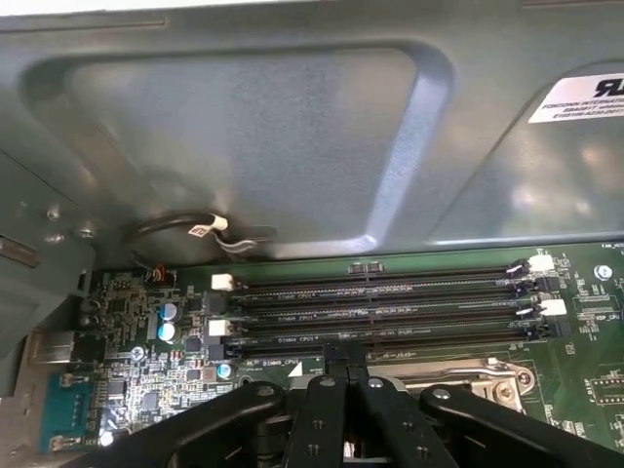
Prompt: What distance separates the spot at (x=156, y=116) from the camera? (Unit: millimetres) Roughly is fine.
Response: approx. 93 mm

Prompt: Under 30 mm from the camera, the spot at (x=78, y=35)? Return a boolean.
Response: false

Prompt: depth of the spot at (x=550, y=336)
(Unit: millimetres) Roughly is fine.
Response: approx. 166 mm

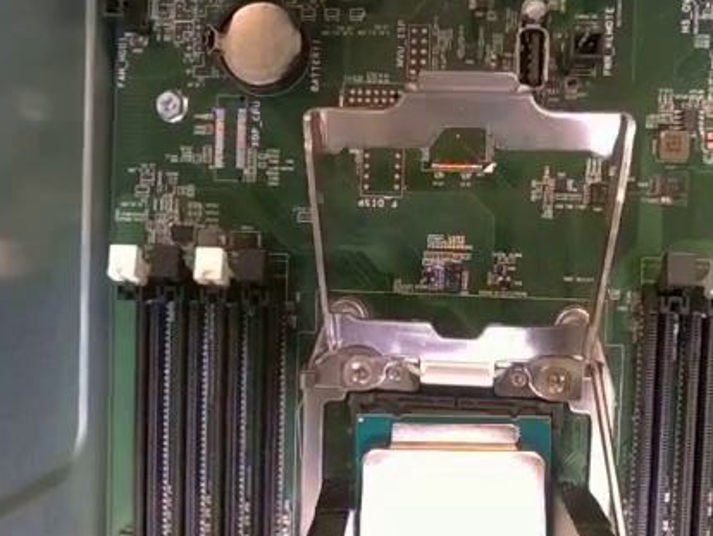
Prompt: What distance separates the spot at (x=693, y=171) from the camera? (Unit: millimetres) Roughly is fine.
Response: approx. 157 mm

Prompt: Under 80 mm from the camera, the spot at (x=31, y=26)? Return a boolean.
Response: false

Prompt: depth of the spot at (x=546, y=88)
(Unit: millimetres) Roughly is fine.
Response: approx. 162 mm

